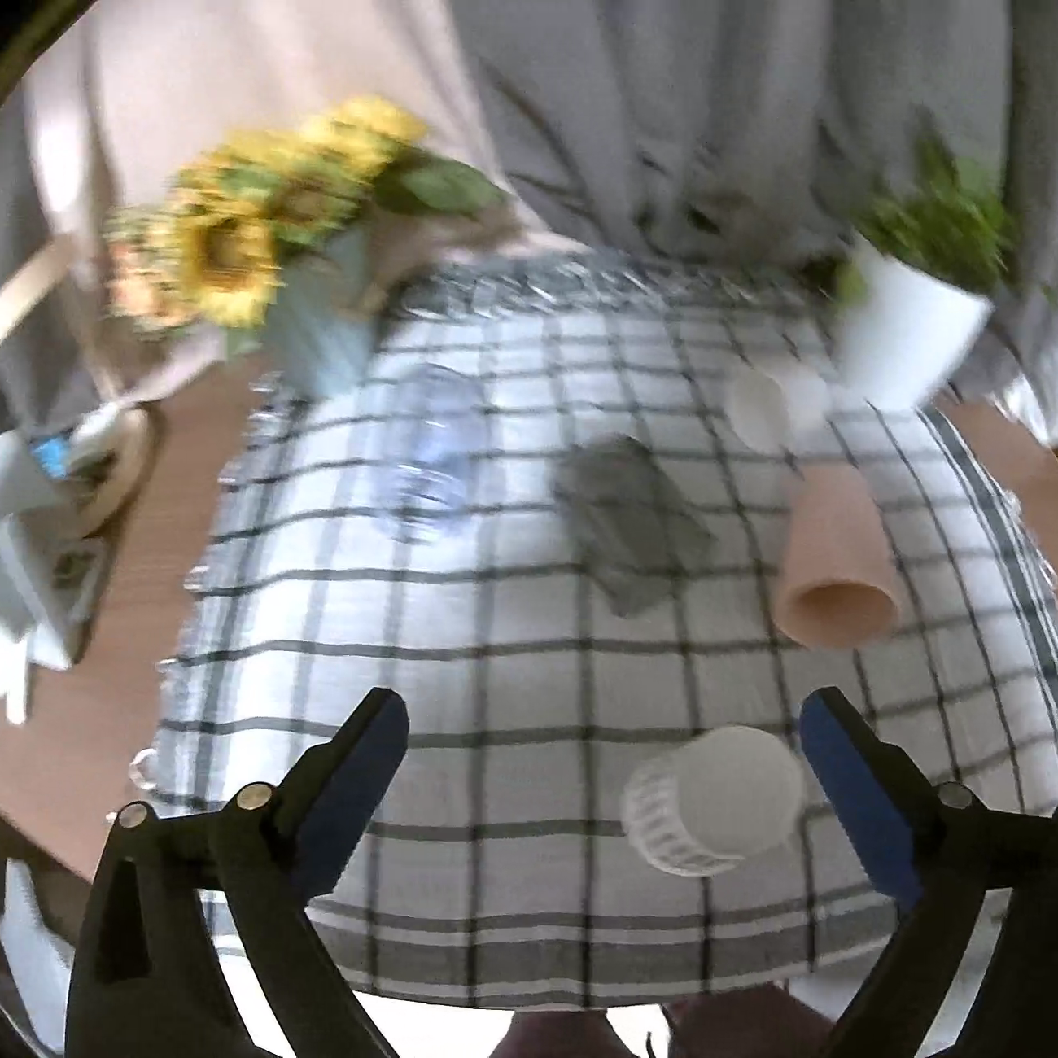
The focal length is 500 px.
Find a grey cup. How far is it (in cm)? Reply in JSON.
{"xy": [631, 522], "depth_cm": 30.6}
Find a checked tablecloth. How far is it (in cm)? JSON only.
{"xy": [488, 652], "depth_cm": 28.8}
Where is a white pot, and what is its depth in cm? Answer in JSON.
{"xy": [907, 326], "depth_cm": 34.2}
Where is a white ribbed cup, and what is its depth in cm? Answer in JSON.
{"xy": [712, 802], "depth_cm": 16.1}
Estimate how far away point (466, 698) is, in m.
0.272
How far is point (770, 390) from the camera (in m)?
0.341
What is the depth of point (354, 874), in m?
0.209
